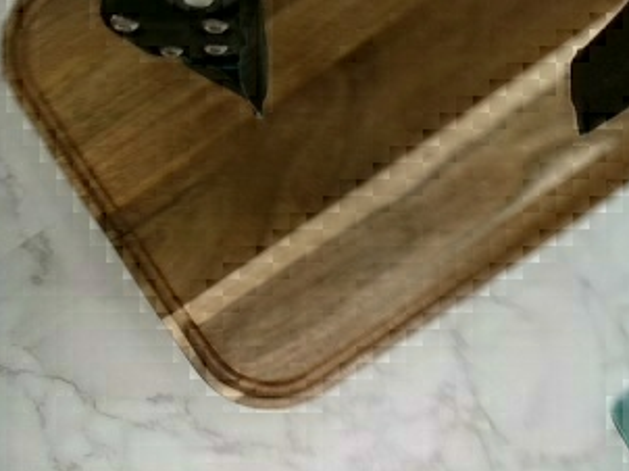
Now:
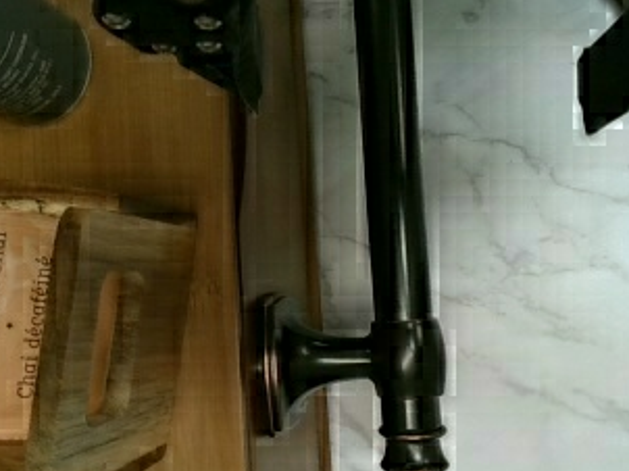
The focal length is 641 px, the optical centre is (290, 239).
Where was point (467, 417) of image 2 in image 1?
out of view
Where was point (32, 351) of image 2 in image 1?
out of view
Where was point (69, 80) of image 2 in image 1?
out of view
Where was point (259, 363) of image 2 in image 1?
out of view
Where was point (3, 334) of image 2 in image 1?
out of view
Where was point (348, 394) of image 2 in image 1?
out of view
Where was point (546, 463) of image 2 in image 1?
out of view
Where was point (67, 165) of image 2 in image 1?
out of view
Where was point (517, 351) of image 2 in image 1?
out of view
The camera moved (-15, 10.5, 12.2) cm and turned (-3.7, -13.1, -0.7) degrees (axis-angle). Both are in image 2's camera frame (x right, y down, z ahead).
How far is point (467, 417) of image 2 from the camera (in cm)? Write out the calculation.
Same point in image 1: out of view, so can't triangulate
Estimated depth ≈ 30.7 cm
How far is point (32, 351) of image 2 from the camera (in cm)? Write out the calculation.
Same point in image 1: out of view, so can't triangulate
Estimated depth ≈ 17.9 cm
